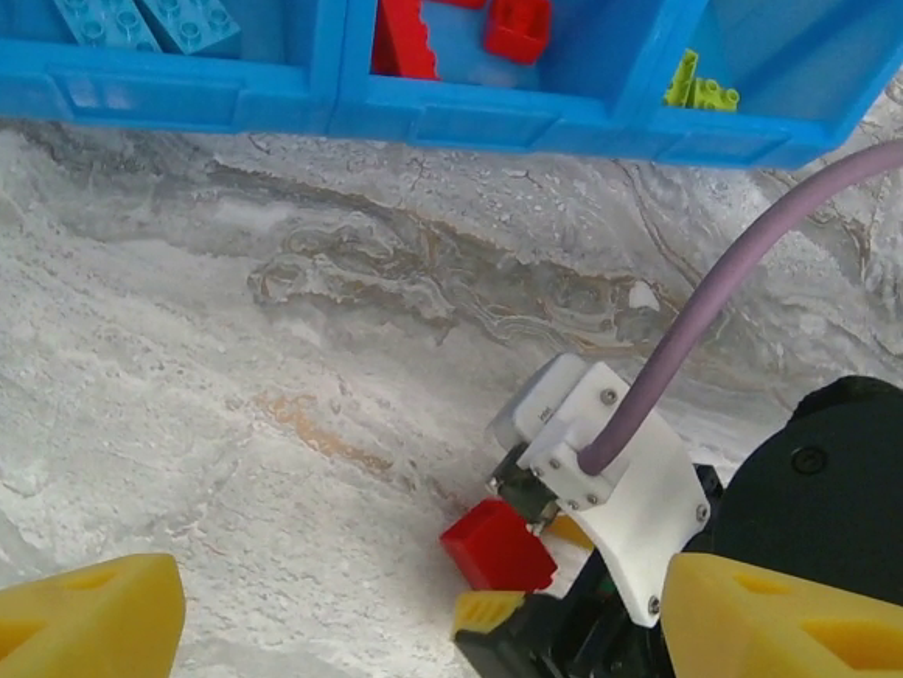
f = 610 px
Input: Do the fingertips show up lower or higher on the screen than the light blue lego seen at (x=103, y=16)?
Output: The fingertips are lower in the photo.
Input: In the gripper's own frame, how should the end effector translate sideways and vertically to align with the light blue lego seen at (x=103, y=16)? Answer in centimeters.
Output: The in-plane displacement from the gripper axis to the light blue lego seen at (x=103, y=16) amounts to 14.6 cm to the left and 9.4 cm up.
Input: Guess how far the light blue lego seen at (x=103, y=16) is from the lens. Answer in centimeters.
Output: Looking through the camera, the light blue lego seen at (x=103, y=16) is about 27.7 cm away.
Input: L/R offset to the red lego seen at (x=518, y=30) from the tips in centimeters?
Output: The lateral shift required before the jaws line up with the red lego seen at (x=518, y=30) is 5.5 cm to the right.
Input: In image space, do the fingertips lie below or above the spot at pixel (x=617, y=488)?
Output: In the picture, the fingertips are below the spot at pixel (x=617, y=488).
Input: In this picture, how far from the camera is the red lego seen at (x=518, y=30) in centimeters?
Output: The camera's distance to the red lego seen at (x=518, y=30) comes out to 34.8 cm.
